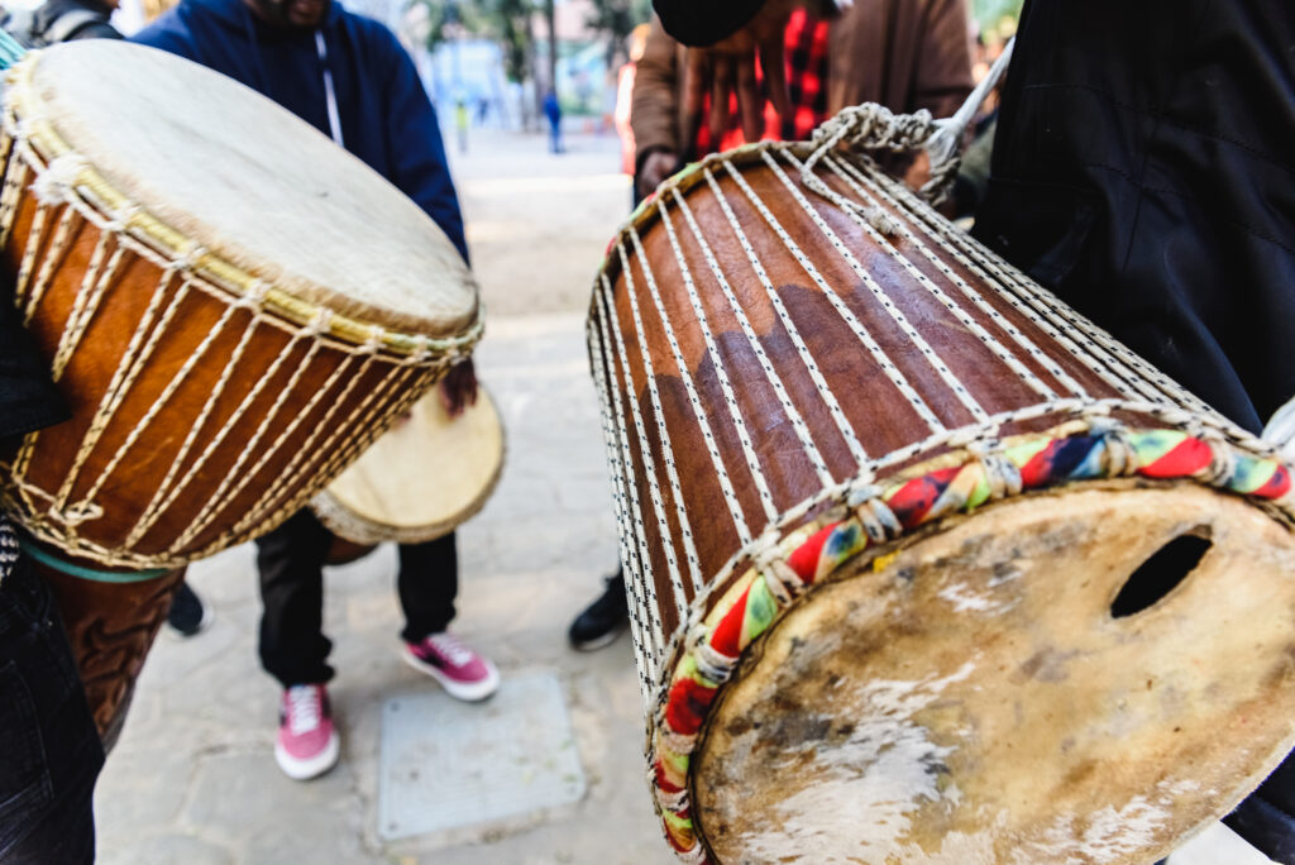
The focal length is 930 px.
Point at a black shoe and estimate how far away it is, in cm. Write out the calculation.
Pixel: (601, 617)
Edge pixels: (579, 649), (625, 578)
Size in pixels = √((625 − 579)² + (649 − 578)²) = 85 px
Actual size ≈ 18.4 cm
Depth = focal length × actual size / size in pixels = 930 × 18.4 / 85 = 201.3 cm
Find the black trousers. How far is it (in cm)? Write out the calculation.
Pixel: (306, 595)
Edge pixels: (262, 607), (455, 577)
Size in pixels = √((455 − 262)² + (607 − 577)²) = 195 px
Actual size ≈ 36.4 cm
Depth = focal length × actual size / size in pixels = 930 × 36.4 / 195 = 173.6 cm
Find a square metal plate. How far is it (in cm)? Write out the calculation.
Pixel: (477, 758)
Edge pixels: (378, 784), (570, 732)
Size in pixels = √((570 − 378)² + (784 − 732)²) = 199 px
Actual size ≈ 37.2 cm
Depth = focal length × actual size / size in pixels = 930 × 37.2 / 199 = 173.8 cm
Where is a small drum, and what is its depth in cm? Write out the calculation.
Pixel: (419, 477)
Edge pixels: (329, 530), (501, 425)
Size in pixels = √((501 − 329)² + (530 − 425)²) = 202 px
Actual size ≈ 37.3 cm
Depth = focal length × actual size / size in pixels = 930 × 37.3 / 202 = 171.7 cm
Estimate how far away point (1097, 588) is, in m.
0.787
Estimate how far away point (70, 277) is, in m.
0.995
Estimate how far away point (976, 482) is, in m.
0.736
